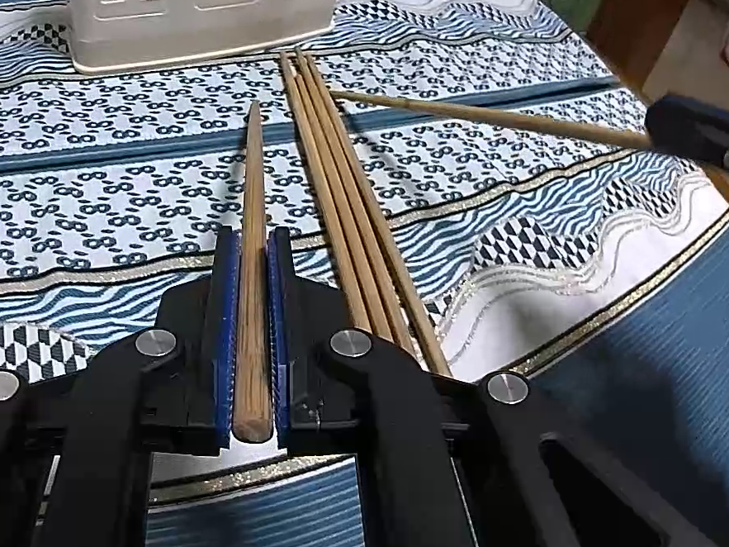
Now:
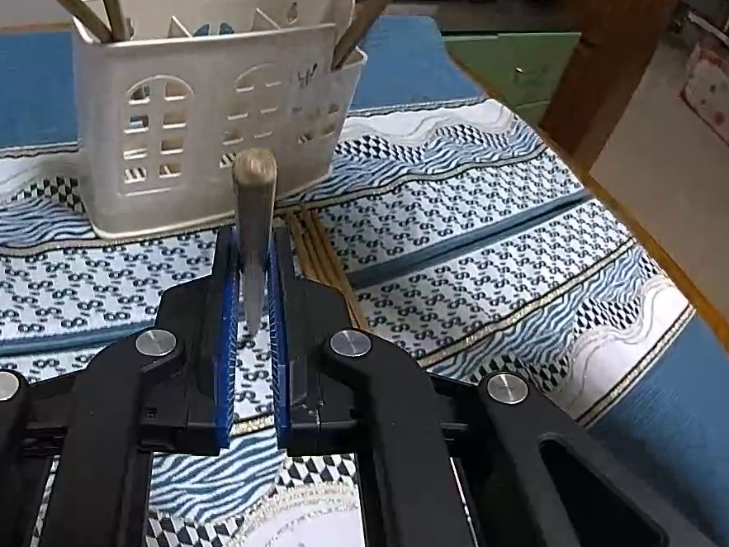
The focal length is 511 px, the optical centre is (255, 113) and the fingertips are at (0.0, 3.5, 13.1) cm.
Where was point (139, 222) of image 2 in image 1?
[119, 55]
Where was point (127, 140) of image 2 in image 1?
out of view
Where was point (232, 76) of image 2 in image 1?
out of view
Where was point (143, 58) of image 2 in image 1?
out of view
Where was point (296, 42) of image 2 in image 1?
out of view
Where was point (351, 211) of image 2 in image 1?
[352, 61]
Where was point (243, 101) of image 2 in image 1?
out of view
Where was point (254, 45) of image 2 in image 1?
out of view
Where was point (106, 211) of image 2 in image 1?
[84, 39]
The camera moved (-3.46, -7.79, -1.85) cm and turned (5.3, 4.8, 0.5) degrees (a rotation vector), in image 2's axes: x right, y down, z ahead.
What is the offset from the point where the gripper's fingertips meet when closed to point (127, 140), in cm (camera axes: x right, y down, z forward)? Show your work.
Match in image 1: out of view, so can't triangulate
Depth by eye: about 27.8 cm
Right of the camera = (x - centre x) * depth / focal length = (127 - 255) * 27.8 / 511 = -7.0 cm
Down from the camera = (y - centre y) * depth / focal length = (140 - 113) * 27.8 / 511 = 1.5 cm
Offset = (right, down, depth) - fingertips = (-7.0, 1.5, 27.8) - (0.0, 3.5, 13.1) = (-7.0, -2.0, 14.7) cm
Is that point where the fingertips would close? no
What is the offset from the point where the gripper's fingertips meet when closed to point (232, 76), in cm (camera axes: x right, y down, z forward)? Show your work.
Match in image 1: out of view, so can't triangulate
Depth by eye: about 28.1 cm
Right of the camera = (x - centre x) * depth / focal length = (232 - 255) * 28.1 / 511 = -1.3 cm
Down from the camera = (y - centre y) * depth / focal length = (76 - 113) * 28.1 / 511 = -2.0 cm
Offset = (right, down, depth) - fingertips = (-1.3, -2.0, 28.1) - (0.0, 3.5, 13.1) = (-1.3, -5.5, 15.0) cm
Is that point where the fingertips would close? no
